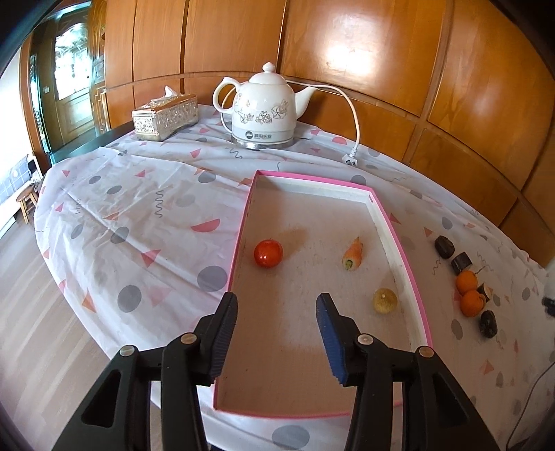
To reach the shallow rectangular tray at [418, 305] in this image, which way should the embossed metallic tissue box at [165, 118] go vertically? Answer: down
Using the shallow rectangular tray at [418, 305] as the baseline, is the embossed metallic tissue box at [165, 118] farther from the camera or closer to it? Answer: farther
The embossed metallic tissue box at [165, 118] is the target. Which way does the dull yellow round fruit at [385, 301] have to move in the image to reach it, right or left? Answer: left
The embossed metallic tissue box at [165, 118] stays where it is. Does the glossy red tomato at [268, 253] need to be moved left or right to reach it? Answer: left
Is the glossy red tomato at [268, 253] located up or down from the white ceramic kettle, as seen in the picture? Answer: down
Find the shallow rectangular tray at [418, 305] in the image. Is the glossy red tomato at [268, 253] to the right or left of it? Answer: left
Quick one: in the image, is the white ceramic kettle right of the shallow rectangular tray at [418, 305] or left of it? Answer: left
